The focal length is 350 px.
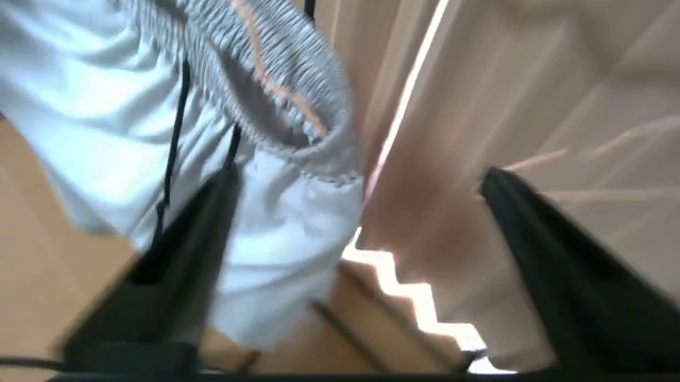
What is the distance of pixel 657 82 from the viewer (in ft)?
1.671
